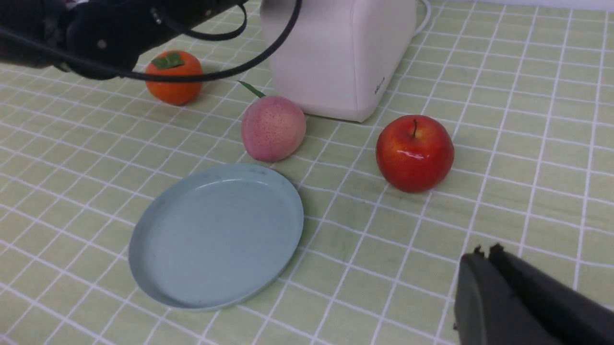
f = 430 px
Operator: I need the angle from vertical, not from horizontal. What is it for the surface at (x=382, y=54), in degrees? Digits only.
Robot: 1
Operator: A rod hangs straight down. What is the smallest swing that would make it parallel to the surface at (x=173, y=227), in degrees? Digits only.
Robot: 89
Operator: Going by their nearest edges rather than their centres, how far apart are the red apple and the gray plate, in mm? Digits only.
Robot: 90
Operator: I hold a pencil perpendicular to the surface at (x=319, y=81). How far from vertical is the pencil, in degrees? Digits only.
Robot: 90
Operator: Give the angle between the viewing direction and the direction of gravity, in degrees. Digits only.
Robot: 45
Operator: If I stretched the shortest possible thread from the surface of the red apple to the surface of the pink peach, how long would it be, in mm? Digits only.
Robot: 101
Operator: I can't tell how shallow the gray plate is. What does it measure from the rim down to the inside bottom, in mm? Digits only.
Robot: 12
